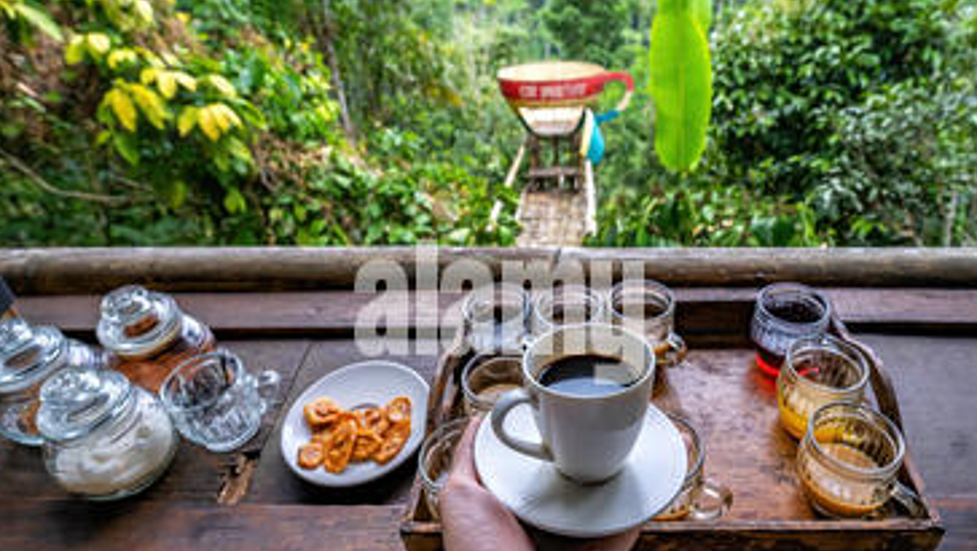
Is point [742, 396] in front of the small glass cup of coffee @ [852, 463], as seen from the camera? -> nope
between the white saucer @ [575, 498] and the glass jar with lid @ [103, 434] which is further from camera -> I think the glass jar with lid.
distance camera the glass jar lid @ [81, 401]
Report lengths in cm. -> Approximately 53.0 centimeters.
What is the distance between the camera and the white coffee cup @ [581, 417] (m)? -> I'd say 0.398 meters.
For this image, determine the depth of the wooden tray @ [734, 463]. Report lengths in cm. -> Looks like 55.2 centimeters.
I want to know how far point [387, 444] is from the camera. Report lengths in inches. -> Its depth is about 23.5 inches.
